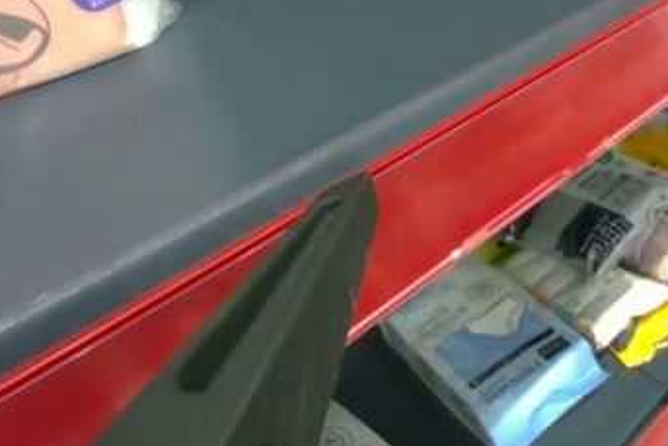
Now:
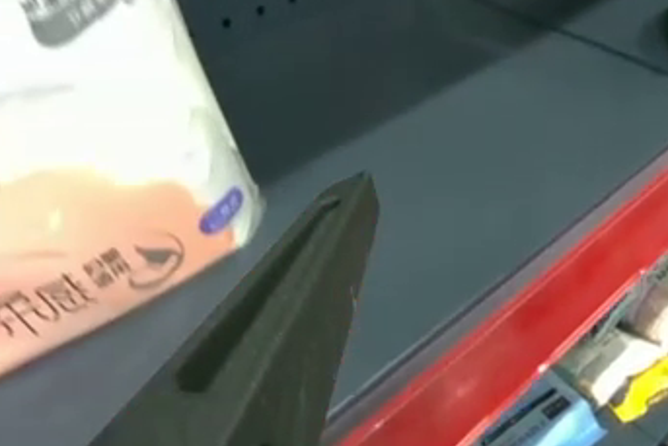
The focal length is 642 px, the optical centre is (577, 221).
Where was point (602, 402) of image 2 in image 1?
[604, 344]
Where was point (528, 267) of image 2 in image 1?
[511, 59]
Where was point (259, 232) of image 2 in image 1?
[167, 35]
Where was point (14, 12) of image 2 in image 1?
out of view
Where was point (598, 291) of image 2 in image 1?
[603, 115]
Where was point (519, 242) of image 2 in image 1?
[500, 35]
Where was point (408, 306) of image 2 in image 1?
[348, 95]
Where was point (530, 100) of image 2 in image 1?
out of view
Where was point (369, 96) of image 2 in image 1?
out of view
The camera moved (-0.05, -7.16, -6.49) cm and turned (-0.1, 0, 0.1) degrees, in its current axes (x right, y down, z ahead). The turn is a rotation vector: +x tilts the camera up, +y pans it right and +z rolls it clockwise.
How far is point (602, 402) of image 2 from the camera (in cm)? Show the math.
In image 1: (604, 344)
Lens distortion: small
With the camera's turn undone = (604, 344) rotated by (0.1, 0, -0.1) degrees = (604, 343)
Parallax in y = 343 - 402 = -59 px
Pixels from centre = 343 - 221 = 122 px
Depth = (focal length * move down - pixels from centre * move ahead) / parallax = (642 * (-7.16) - 122 * (-6.49)) / (-59) = (-4596.72 - (-791.78)) / (-59) = -3804.94 / (-59) = 64.5 cm
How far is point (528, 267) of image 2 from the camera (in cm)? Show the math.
In image 1: (511, 59)
Lens distortion: small
With the camera's turn undone = (511, 59) rotated by (0.1, 0, -0.1) degrees = (511, 58)
Parallax in y = 58 - 267 = -209 px
Pixels from centre = 58 - 221 = -163 px
Depth = (focal length * move down - pixels from centre * move ahead) / parallax = (642 * (-7.16) - (-163) * (-6.49)) / (-209) = (-4596.72 - 1057.87) / (-209) = -5654.59 / (-209) = 27.1 cm
